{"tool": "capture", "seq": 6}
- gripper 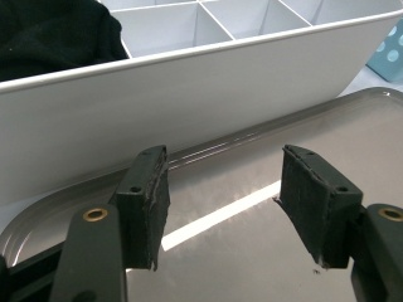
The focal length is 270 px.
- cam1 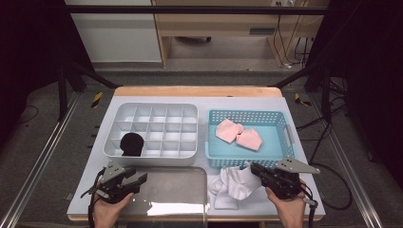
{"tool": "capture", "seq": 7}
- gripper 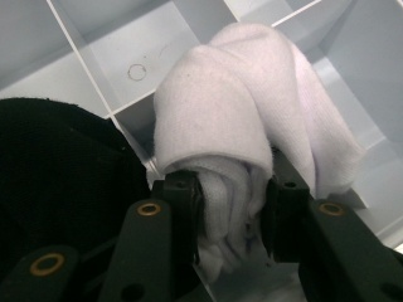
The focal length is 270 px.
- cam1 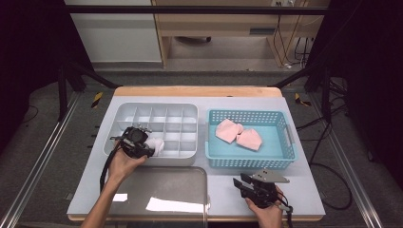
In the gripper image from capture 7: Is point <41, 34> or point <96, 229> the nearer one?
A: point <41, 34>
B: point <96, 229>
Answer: B
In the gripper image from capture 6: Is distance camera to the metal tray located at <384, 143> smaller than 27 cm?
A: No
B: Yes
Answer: B
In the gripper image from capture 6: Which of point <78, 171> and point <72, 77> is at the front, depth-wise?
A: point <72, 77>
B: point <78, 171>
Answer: A
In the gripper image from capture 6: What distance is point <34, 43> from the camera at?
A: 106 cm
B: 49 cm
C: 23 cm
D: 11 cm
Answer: D
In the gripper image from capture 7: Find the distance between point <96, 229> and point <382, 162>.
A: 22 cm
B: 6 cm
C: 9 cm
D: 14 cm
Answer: D
